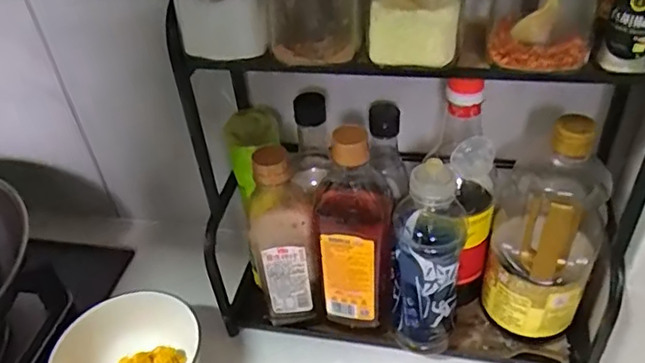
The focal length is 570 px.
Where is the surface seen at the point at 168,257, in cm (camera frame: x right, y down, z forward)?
(-21.8, 10.7, 79.8)

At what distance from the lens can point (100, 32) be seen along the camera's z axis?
2.273 ft

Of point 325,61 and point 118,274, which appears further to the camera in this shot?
point 118,274

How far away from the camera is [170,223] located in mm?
800

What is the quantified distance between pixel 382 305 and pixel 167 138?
53.7cm

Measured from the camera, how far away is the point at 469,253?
23.49 inches

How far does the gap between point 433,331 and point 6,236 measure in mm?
536

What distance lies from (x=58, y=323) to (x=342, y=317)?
1.159 feet

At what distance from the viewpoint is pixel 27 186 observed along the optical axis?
774 millimetres

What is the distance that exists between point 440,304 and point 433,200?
4.86 inches

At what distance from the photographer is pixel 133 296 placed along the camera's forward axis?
24.55 inches

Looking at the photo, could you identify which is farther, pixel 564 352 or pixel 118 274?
pixel 118 274

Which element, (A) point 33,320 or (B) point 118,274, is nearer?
(A) point 33,320

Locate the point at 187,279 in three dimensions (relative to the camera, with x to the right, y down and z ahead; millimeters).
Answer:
(-189, 137, 793)

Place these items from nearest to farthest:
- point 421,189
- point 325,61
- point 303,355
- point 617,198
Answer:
point 325,61 < point 421,189 < point 617,198 < point 303,355

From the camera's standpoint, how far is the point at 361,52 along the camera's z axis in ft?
1.466

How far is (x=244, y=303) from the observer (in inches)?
26.83

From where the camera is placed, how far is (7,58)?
0.730 metres

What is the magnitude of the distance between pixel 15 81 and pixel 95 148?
211mm

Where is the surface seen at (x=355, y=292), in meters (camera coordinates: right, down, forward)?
(0.034, 0.115, 0.589)

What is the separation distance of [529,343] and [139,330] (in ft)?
1.400

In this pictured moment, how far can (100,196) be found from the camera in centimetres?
81.4

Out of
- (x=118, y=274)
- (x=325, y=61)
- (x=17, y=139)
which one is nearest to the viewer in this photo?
(x=325, y=61)
